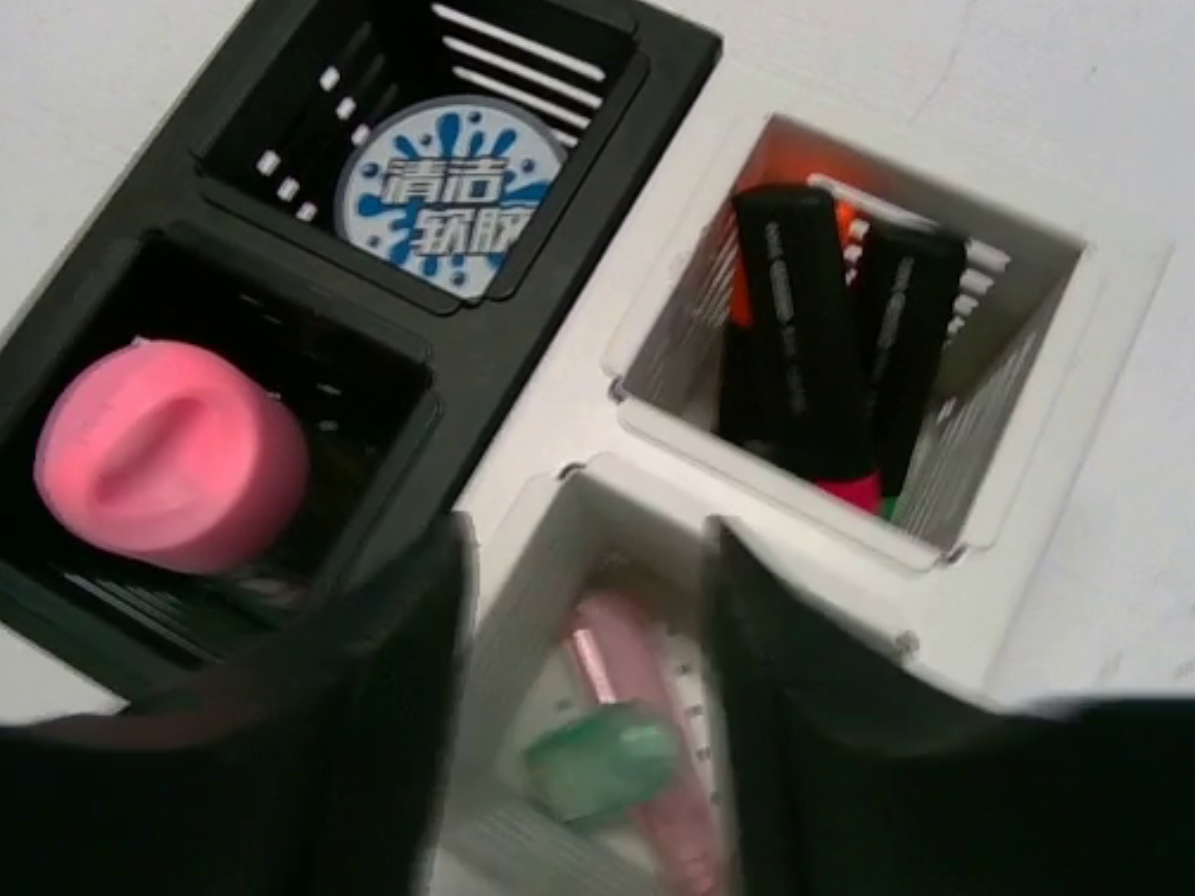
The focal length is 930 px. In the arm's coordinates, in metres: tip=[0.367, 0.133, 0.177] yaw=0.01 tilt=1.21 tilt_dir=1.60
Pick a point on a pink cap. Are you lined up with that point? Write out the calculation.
Pink cap: at (167, 462)
Where the gripper would land if lowered straight down: (625, 635)
Offset right in the image ≈ -0.079 m
Offset up in the image ≈ 0.016 m
Image right, in the arm's axes = (cos(yaw), sin(yaw)) = (cos(0.01), sin(0.01)) = (1.000, 0.010)
Image up, in the arm's axes = (-sin(yaw), cos(yaw)) = (-0.010, 1.000)
Move = offset right × image right + offset up × image up = -0.079 × (1.000, 0.010) + 0.016 × (-0.010, 1.000) = (-0.079, 0.015) m
Target = tip + move = (0.367, 0.133) + (-0.079, 0.015) = (0.288, 0.148) m
Distance to move = √((-0.079)² + 0.015²) = 0.080 m
Lined up (within 0.02 m)? 0.080 ≥ 0.02, so no
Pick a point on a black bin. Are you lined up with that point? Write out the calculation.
Black bin: at (395, 10)
Where the gripper would land if lowered straight down: (625, 635)
Offset right in the image ≈ -0.058 m
Offset up in the image ≈ 0.151 m
Image right, in the arm's axes = (cos(yaw), sin(yaw)) = (cos(0.01), sin(0.01)) = (1.000, 0.010)
Image up, in the arm's axes = (-sin(yaw), cos(yaw)) = (-0.010, 1.000)
Move = offset right × image right + offset up × image up = -0.058 × (1.000, 0.010) + 0.151 × (-0.010, 1.000) = (-0.060, 0.150) m
Target = tip + move = (0.367, 0.133) + (-0.060, 0.150) = (0.307, 0.283) m
Distance to move = √((-0.060)² + 0.150²) = 0.162 m
Lined up (within 0.02 m)? 0.162 ≥ 0.02, so no
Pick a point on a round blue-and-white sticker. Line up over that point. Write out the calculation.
Round blue-and-white sticker: at (447, 181)
Where the gripper would land if lowered straight down: (625, 635)
Offset right in the image ≈ -0.045 m
Offset up in the image ≈ 0.108 m
Image right, in the arm's axes = (cos(yaw), sin(yaw)) = (cos(0.01), sin(0.01)) = (1.000, 0.010)
Image up, in the arm's axes = (-sin(yaw), cos(yaw)) = (-0.010, 1.000)
Move = offset right × image right + offset up × image up = -0.045 × (1.000, 0.010) + 0.108 × (-0.010, 1.000) = (-0.046, 0.108) m
Target = tip + move = (0.367, 0.133) + (-0.046, 0.108) = (0.321, 0.241) m
Distance to move = √((-0.046)² + 0.108²) = 0.117 m
Lined up before the move (within 0.02 m)? 0.117 ≥ 0.02, so no
